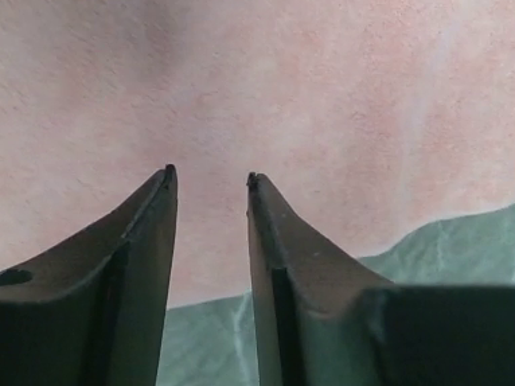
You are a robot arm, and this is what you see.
How far should the end effector advance along its axis to be level with the salmon-pink towel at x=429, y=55 in millimetres?
Answer: 99
lateral offset of the salmon-pink towel from the gripper fingers in millimetres? Use signs: + is right.
Answer: 97
